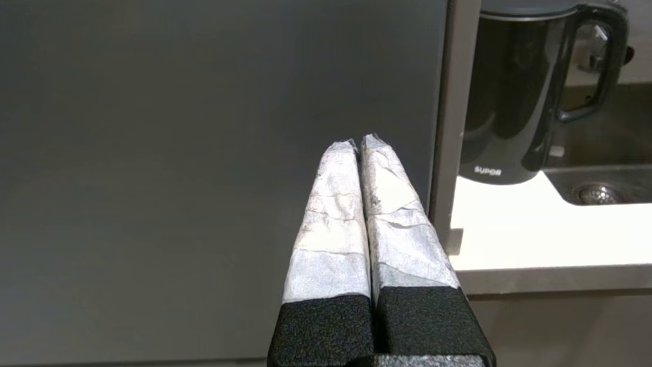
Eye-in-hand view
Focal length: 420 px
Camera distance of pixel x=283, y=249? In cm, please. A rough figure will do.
33 cm

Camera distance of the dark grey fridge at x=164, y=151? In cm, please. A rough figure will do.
28 cm

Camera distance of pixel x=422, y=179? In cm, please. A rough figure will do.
30 cm

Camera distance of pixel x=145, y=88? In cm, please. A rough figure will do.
25 cm

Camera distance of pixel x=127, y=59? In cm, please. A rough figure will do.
24 cm

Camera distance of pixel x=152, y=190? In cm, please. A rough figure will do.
30 cm

